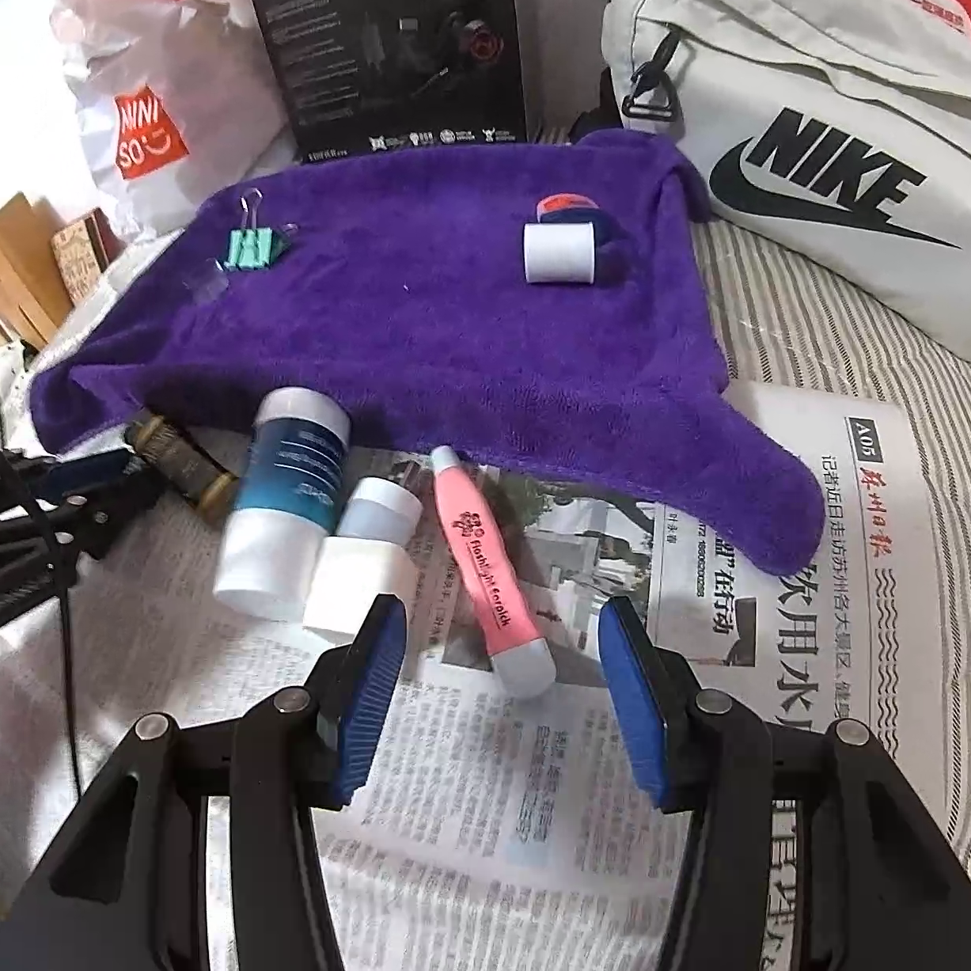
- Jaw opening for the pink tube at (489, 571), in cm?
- 1.5 centimeters
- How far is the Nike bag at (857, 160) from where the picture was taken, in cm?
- 14.9 centimeters
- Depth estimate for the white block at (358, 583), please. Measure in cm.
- 12.7 centimeters
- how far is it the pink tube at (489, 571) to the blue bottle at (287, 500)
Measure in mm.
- 64 millimeters
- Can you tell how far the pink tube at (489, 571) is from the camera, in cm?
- 14.0 centimeters
